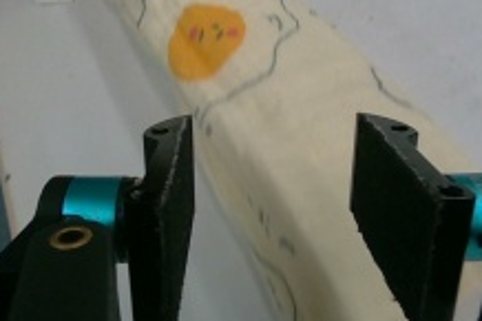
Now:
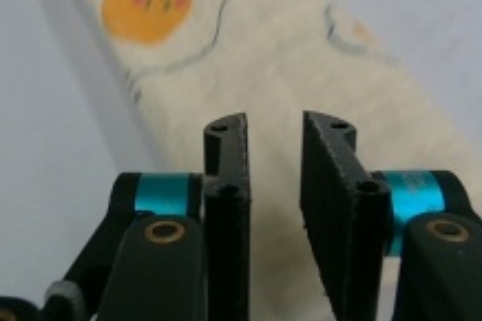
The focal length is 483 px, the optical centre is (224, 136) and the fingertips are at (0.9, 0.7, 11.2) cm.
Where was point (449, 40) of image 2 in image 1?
[475, 99]
